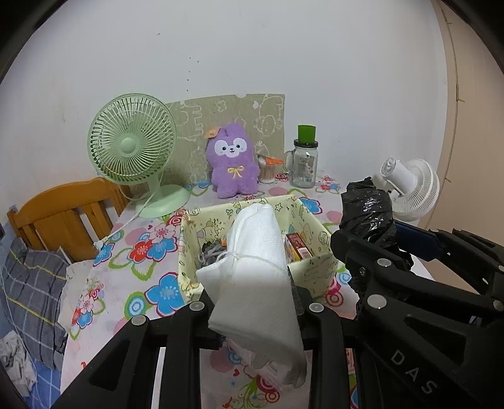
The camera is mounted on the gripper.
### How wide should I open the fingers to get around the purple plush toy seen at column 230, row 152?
0.122 metres

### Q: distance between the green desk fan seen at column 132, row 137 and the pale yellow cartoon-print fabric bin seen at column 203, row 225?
0.245 metres

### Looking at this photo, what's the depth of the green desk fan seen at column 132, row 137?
0.314 metres

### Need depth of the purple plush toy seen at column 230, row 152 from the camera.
0.508 metres

